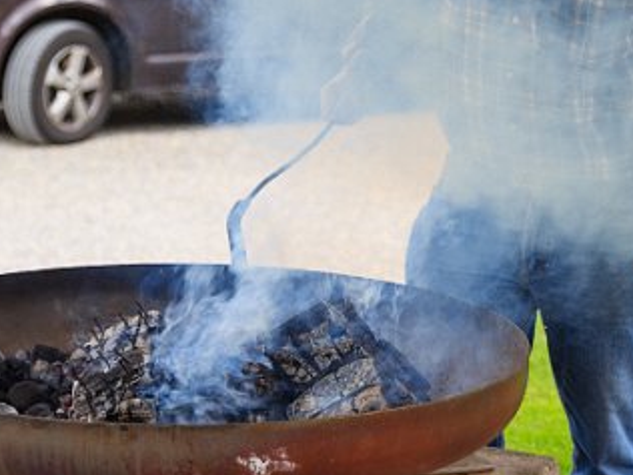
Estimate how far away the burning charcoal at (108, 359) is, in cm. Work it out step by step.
Opposite edges: (139, 309), (139, 422)
Real span ≈ 16.4 cm
Span in pixels = 422 − 309 = 113 px
Focal length ≈ 1840 px
Distance from the camera = focal length × real span ÷ span in pixels = 1840 × 16.4 ÷ 113 = 267.0 cm
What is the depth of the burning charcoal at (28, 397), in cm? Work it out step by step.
Opposite edges: (7, 397), (48, 397)
Real span ≈ 5.8 cm
Span in pixels = 48 − 7 = 41 px
Distance from the camera = focal length × real span ÷ span in pixels = 1840 × 5.8 ÷ 41 = 260.3 cm
